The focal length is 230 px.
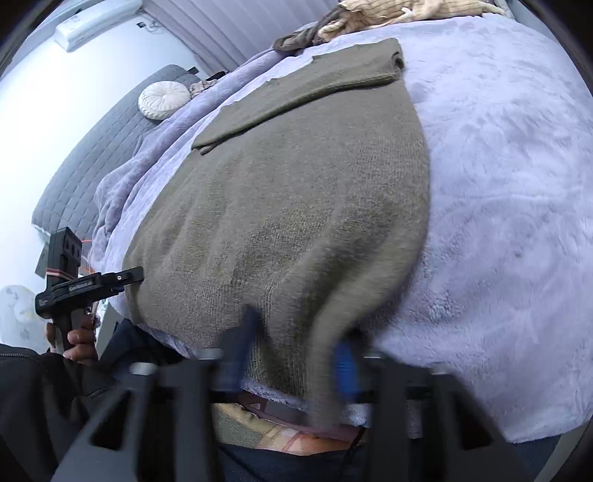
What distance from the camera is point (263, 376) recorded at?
0.370 feet

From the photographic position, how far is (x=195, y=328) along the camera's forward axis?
147mm

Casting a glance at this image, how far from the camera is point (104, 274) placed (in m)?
0.212

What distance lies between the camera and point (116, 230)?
59.7 centimetres

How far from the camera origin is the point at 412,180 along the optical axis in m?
0.095

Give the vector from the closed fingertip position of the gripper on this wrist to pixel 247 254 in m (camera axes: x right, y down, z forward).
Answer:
(-0.026, -0.036, 0.004)

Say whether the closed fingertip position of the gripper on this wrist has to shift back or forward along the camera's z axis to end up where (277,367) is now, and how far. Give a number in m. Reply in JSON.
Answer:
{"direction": "back", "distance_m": 0.020}

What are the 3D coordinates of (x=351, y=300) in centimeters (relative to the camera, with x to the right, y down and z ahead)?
(2.5, 1.9, 9.1)

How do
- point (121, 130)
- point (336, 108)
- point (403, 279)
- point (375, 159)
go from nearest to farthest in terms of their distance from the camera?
point (403, 279) < point (375, 159) < point (336, 108) < point (121, 130)

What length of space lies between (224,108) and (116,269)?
0.444m

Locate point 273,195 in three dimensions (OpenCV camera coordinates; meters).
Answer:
(-0.011, -0.039, 0.149)

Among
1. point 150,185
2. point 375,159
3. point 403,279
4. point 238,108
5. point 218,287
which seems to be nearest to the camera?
point 403,279

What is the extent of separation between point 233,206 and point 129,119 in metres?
1.563

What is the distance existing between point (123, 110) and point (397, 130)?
67.44 inches

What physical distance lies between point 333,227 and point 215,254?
0.299 feet

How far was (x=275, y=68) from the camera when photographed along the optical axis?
52.5cm

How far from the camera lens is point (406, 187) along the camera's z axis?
9.5 cm

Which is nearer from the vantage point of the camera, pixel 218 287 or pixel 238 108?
pixel 218 287

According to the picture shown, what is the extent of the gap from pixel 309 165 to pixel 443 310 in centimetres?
11.9

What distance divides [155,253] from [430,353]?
0.866 feet

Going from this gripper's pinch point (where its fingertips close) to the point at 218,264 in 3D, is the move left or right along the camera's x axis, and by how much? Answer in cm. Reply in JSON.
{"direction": "left", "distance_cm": 4.9}

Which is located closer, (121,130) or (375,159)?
(375,159)

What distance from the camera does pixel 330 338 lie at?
90 mm

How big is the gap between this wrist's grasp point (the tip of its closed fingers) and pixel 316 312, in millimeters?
31

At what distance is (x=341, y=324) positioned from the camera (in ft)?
0.292

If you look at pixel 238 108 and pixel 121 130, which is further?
pixel 121 130

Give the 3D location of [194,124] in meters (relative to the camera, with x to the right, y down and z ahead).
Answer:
(-0.323, -0.436, 0.630)
